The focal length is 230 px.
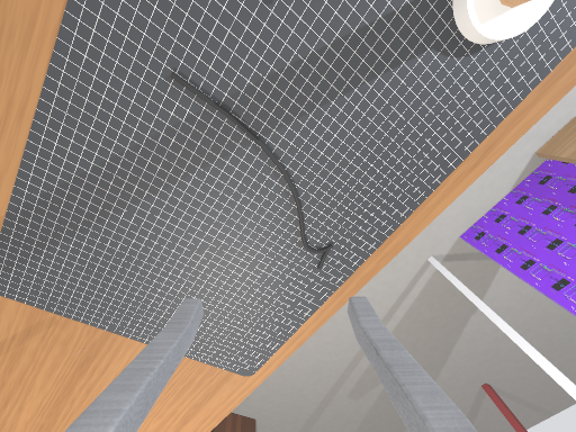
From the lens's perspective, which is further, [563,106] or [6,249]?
[563,106]

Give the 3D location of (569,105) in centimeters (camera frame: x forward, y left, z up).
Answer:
(120.3, -145.7, 57.3)

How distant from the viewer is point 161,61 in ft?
0.720

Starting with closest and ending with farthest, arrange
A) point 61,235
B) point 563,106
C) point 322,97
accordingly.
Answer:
point 322,97 < point 61,235 < point 563,106

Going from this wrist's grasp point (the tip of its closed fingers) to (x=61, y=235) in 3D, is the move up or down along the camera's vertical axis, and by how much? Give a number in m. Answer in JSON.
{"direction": "up", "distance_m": 0.022}

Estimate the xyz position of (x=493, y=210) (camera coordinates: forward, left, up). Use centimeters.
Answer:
(141.0, -124.5, 3.1)

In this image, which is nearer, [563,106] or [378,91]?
[378,91]

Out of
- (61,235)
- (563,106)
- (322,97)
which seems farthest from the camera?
(563,106)

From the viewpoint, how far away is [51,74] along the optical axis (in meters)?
0.217

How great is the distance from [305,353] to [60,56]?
6.909 feet

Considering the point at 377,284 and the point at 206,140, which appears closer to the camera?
the point at 206,140

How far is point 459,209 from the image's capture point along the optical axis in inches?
55.73

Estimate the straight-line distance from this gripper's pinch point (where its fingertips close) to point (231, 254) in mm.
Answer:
211

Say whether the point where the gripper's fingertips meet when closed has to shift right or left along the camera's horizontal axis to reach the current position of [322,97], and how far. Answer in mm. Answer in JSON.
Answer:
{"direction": "right", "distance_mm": 42}

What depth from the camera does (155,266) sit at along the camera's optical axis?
12.38 inches

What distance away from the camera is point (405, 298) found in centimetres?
170.0

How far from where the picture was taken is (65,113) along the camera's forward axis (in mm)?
231

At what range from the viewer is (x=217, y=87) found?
9.15 inches

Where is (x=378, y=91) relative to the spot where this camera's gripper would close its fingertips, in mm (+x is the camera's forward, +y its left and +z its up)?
(128, -102, 178)

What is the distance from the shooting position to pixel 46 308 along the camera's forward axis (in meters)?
0.329

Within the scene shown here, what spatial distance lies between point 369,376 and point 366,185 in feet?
7.863

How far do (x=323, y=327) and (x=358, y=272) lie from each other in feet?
5.267

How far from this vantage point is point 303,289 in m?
0.354

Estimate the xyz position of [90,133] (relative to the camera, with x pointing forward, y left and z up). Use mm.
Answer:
(240, 204, 85)

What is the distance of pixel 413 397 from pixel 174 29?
0.986ft

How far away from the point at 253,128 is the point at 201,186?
0.295 feet

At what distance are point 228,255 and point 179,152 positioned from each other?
14.4 centimetres
